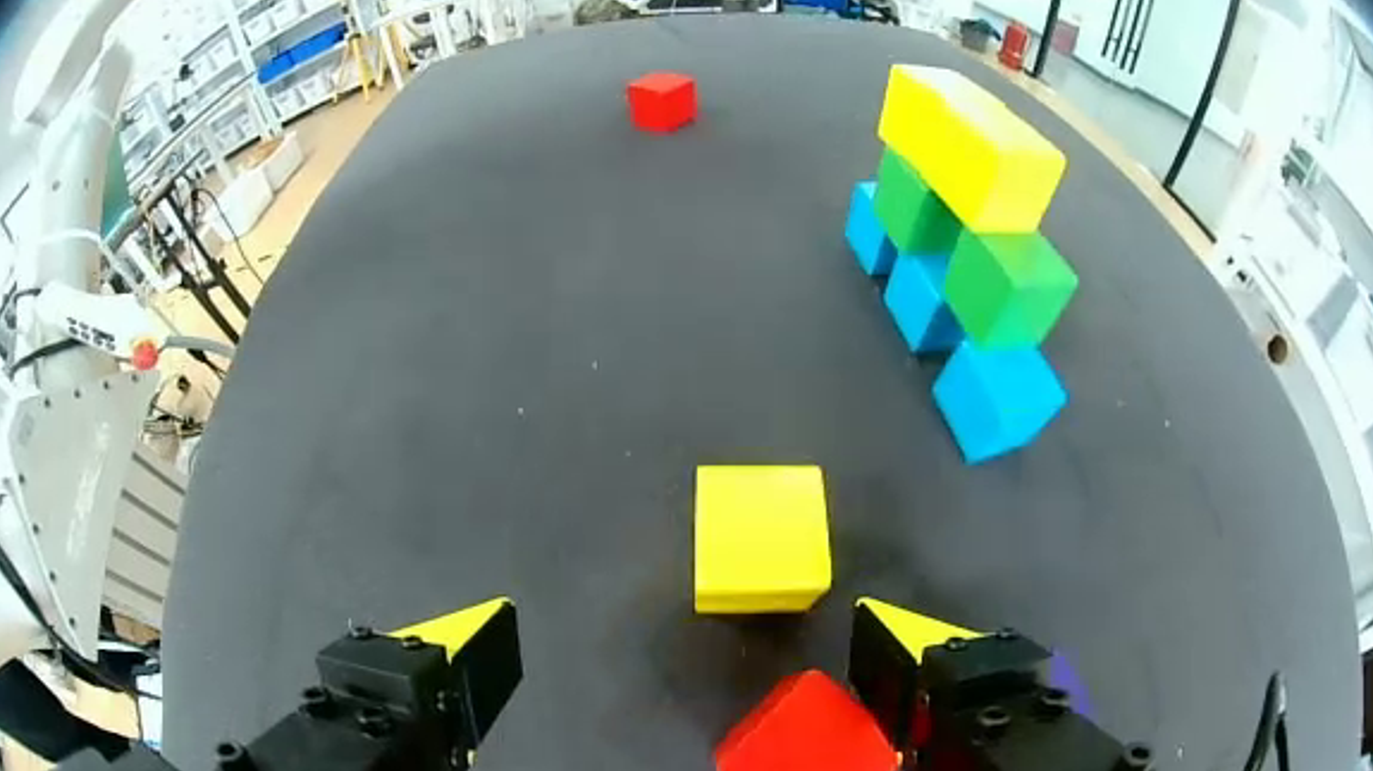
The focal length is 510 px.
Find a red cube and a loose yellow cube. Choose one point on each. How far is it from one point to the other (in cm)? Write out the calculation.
Red cube: pixel (803, 753), depth ≈ 8.4 cm
Loose yellow cube: pixel (765, 538), depth ≈ 10.8 cm
Gap across the image ≈ 4.1 cm
Depth gap = 10.8 - 8.4 = 2.4 cm
Distance = sqrt(gap across the image^2 + depth gap^2) = sqrt(4.1^2 + 2.4^2) = 4.8 cm
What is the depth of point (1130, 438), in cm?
15.4
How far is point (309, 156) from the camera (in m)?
2.07
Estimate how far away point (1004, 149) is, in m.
0.10
